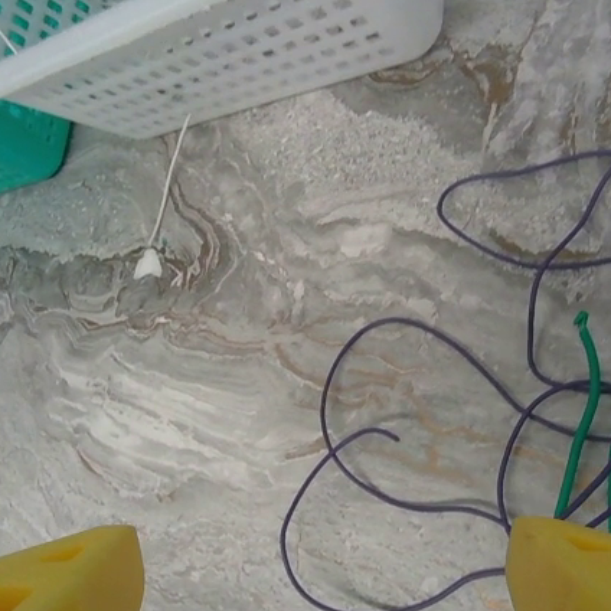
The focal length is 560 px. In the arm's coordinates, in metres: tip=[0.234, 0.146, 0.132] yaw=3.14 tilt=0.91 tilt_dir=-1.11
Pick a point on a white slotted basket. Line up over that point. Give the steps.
White slotted basket: pixel (216, 62)
Where the gripper would land: (500, 538)
Offset right in the picture: about -0.079 m
Offset up in the picture: about 0.193 m
Picture right, in the arm's axes = (cos(yaw), sin(yaw)) = (cos(3.14), sin(3.14)) = (-1.000, 0.002)
Picture up, in the arm's axes = (-sin(yaw), cos(yaw)) = (-0.002, -1.000)
Move = offset right * picture right + offset up * picture up = -0.079 * (-1.000, 0.002) + 0.193 * (-0.002, -1.000) = (0.079, -0.193) m
Goal = tip + move = (0.234, 0.146) + (0.079, -0.193) = (0.313, -0.047) m
Distance to move = sqrt(0.079^2 + (-0.193)^2) = 0.209 m
Lined up to begin with (within 0.02 m)? 0.209 >= 0.02, so no
